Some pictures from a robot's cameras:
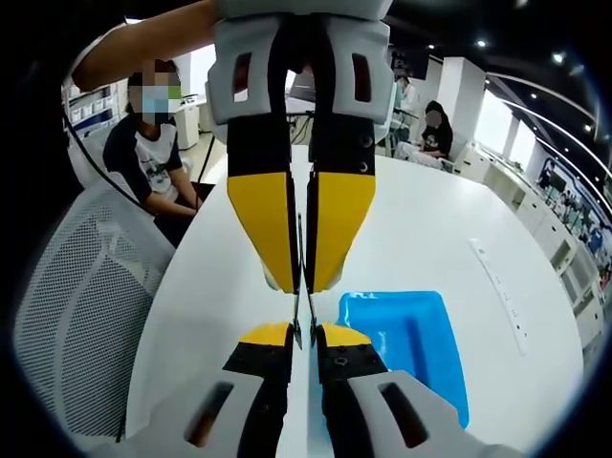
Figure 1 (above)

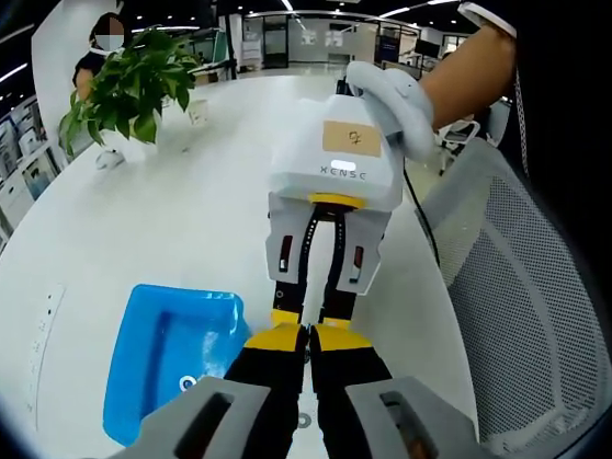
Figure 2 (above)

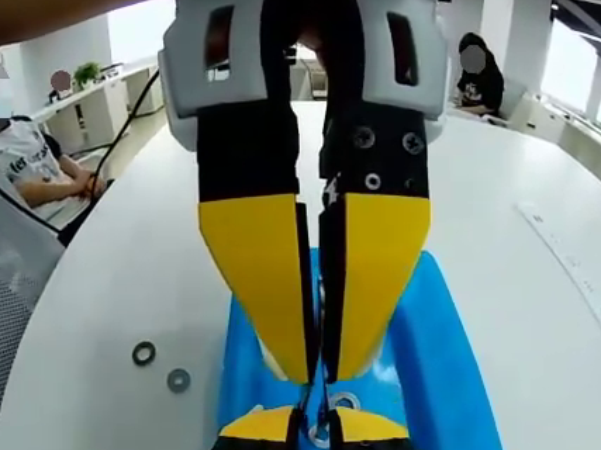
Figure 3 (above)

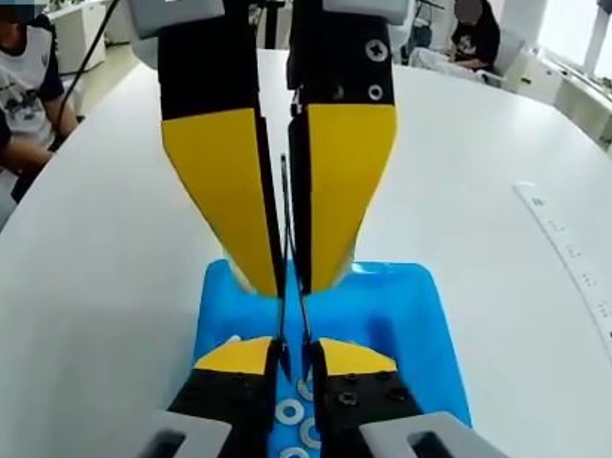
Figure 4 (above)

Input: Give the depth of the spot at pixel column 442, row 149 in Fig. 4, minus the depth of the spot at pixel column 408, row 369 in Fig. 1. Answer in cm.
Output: 21.2cm.
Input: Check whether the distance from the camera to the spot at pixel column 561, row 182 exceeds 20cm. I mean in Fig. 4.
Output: Yes.
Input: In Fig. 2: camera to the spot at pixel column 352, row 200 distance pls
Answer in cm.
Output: 10.3cm.
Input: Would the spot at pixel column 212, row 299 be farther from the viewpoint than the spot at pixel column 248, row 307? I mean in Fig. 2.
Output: No.
